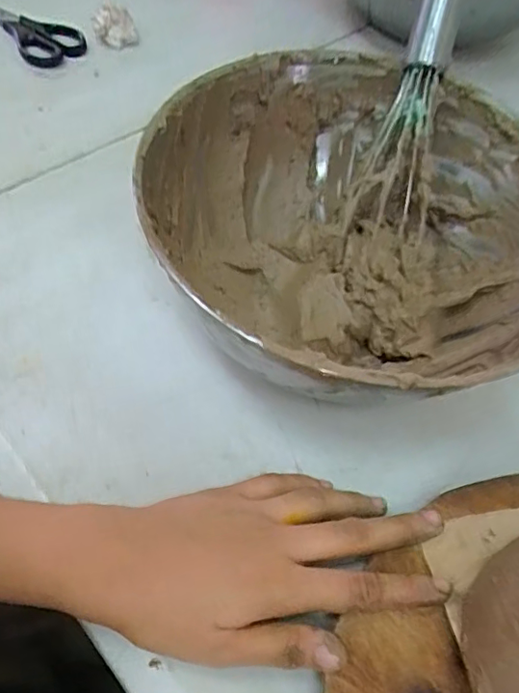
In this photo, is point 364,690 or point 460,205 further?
point 460,205

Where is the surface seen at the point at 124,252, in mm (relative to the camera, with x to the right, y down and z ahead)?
(-96, -61, 394)

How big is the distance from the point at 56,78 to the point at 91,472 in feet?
1.234

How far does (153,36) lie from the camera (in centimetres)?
56.8

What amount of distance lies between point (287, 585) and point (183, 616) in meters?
0.050

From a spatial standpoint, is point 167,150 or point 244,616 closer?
point 244,616

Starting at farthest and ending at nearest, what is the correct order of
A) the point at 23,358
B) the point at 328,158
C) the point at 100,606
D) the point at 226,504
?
the point at 328,158, the point at 23,358, the point at 226,504, the point at 100,606

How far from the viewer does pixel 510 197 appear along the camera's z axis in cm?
38.4

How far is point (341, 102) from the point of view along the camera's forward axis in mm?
410

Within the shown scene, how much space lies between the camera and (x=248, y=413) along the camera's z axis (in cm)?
33.7

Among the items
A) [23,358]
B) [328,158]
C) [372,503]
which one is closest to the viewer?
[372,503]

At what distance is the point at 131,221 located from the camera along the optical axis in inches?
16.24

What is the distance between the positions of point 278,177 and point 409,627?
30.1cm

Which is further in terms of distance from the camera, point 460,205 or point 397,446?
point 460,205

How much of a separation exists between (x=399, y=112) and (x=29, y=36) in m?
0.353

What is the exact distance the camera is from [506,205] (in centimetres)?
38.6

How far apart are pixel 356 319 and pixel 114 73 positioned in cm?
33.8

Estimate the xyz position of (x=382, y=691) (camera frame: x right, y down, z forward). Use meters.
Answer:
(0.056, 0.159, 0.236)

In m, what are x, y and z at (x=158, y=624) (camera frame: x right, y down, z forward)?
(-0.044, 0.122, 0.219)

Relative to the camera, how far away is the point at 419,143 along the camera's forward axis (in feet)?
1.228

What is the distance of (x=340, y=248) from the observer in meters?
0.378

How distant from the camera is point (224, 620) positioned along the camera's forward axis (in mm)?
224

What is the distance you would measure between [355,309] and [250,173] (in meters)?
0.124
